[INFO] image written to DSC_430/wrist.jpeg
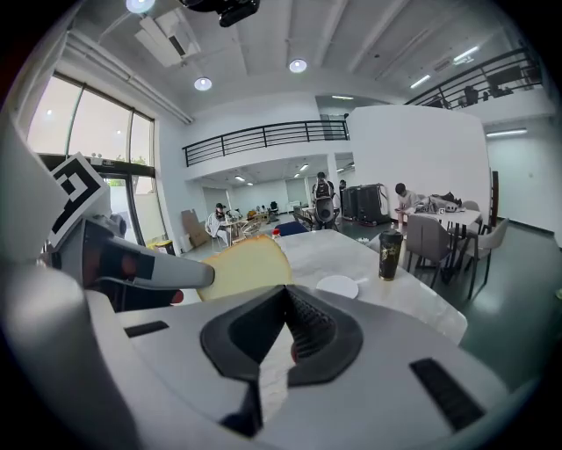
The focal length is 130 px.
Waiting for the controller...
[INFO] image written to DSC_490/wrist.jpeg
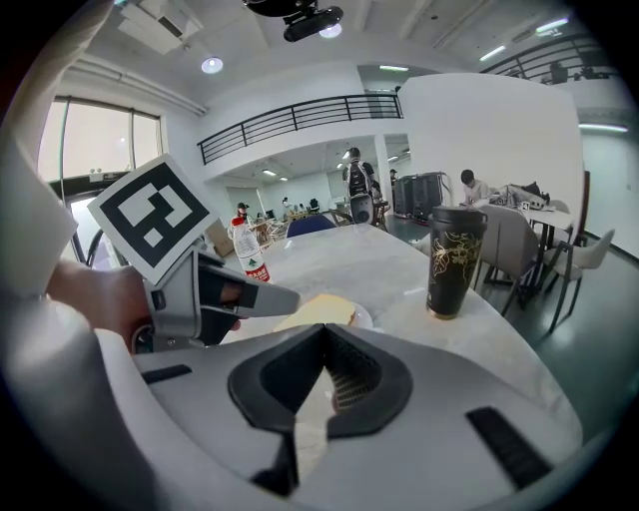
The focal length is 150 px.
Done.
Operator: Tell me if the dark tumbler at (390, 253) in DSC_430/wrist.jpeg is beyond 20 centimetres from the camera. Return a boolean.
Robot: True
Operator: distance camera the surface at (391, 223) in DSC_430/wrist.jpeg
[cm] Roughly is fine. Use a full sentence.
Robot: The picture puts the surface at (391, 223) in DSC_430/wrist.jpeg at a depth of 284 centimetres.
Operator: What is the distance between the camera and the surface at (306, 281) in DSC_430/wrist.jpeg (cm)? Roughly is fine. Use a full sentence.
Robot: The camera sees the surface at (306, 281) in DSC_430/wrist.jpeg at a depth of 53 centimetres.
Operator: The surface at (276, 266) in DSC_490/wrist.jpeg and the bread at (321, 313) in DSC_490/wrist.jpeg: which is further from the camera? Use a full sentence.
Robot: Of the surface at (276, 266) in DSC_490/wrist.jpeg and the bread at (321, 313) in DSC_490/wrist.jpeg, the one sitting further away is the surface at (276, 266) in DSC_490/wrist.jpeg.
